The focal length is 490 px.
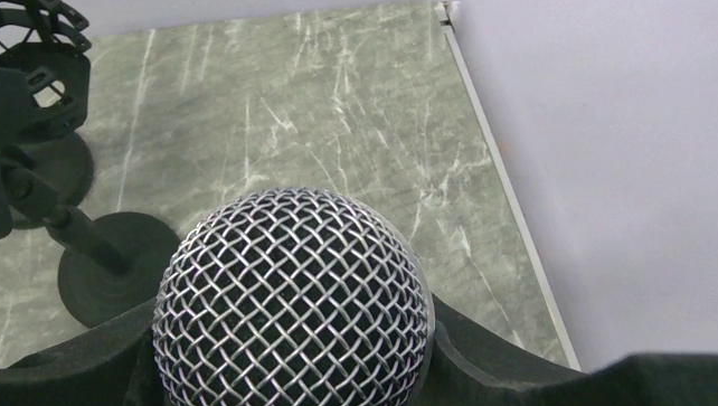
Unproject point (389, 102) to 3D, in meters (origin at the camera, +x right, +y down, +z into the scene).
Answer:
(0.032, -0.109, 0.533)

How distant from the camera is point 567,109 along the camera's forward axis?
464 millimetres

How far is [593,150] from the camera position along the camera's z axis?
442mm

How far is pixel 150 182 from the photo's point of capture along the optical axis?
45.4 cm

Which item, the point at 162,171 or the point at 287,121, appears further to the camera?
the point at 287,121

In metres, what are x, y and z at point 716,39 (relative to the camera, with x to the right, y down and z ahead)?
(0.226, -0.104, 0.325)

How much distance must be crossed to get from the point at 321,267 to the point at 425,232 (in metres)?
0.415

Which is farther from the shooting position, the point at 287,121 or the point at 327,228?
the point at 287,121

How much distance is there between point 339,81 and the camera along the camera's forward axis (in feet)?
1.745

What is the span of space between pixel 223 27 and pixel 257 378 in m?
0.527

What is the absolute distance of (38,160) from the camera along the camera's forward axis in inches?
16.70

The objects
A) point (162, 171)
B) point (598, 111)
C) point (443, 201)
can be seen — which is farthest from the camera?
point (443, 201)

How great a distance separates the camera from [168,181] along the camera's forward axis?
458 millimetres

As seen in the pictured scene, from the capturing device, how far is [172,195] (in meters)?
0.454

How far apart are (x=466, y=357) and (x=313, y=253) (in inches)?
1.15

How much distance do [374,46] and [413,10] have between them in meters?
0.075

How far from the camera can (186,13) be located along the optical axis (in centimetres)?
51.5

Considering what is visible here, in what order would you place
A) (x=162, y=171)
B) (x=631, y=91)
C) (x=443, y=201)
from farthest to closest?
(x=443, y=201) > (x=162, y=171) > (x=631, y=91)

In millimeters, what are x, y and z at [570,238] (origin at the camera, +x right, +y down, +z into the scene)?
(207, 35, 492)

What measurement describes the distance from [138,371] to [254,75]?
0.483 metres

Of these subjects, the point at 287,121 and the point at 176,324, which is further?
the point at 287,121

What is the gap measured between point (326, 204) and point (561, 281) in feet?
1.552

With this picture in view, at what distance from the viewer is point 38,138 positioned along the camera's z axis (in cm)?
29.5
